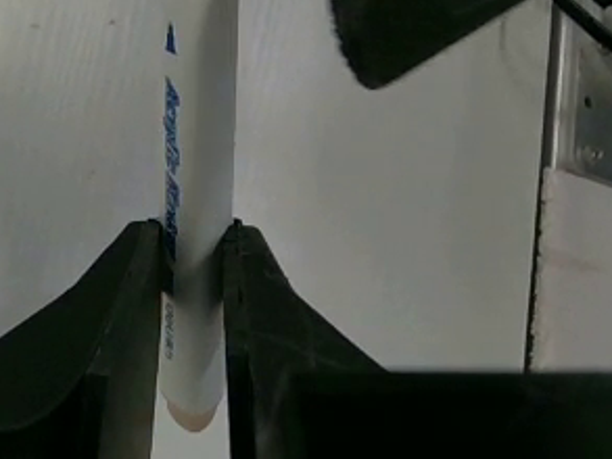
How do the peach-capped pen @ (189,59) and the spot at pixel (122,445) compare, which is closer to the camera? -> The spot at pixel (122,445)
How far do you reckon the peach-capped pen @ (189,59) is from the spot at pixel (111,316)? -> 0.044 m
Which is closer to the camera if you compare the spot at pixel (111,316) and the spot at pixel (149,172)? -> The spot at pixel (111,316)
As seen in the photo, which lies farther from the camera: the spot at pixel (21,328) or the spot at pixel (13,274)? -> The spot at pixel (13,274)
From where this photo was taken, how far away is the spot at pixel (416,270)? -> 0.393 m
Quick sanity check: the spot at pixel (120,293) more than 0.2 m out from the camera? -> No
